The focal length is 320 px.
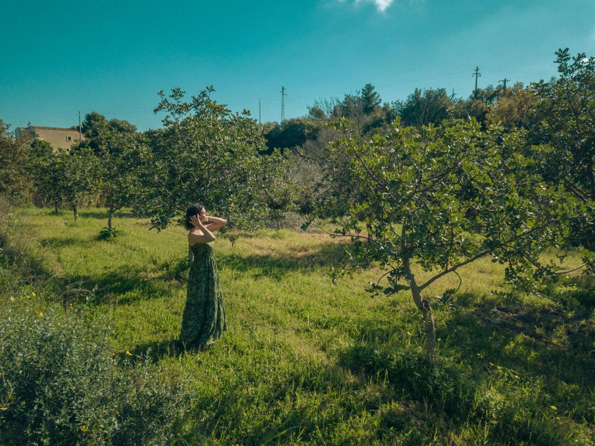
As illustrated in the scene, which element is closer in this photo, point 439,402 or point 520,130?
point 439,402

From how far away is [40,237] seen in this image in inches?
473

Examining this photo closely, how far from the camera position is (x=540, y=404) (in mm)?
4245

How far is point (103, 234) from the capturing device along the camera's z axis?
1327cm

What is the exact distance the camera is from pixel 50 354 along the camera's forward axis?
338cm

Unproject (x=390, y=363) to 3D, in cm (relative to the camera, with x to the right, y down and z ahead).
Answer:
(141, 211, 479)

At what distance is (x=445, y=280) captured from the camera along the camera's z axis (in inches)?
375

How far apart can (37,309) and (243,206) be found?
466 cm

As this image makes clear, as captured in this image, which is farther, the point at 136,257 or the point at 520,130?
the point at 136,257

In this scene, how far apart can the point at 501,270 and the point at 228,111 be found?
9.92 metres

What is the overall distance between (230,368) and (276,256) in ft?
23.5

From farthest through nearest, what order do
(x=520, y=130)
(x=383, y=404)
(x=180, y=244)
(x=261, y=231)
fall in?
1. (x=261, y=231)
2. (x=180, y=244)
3. (x=520, y=130)
4. (x=383, y=404)

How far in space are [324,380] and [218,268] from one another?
235 inches

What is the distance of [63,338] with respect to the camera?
3514 millimetres

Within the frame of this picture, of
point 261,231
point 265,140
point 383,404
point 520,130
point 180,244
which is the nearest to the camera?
point 383,404

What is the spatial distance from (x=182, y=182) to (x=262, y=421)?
5.98 metres

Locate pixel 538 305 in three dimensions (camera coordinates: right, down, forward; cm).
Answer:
(589, 202, 779)

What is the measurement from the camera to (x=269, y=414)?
3.93 metres

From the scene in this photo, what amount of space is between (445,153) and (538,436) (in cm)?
354

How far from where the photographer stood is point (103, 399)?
10.3 ft

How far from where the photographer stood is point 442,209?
3895mm

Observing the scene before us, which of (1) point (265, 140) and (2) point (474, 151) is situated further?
(1) point (265, 140)

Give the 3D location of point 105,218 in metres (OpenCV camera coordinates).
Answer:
(-11.54, -0.29, 19.18)
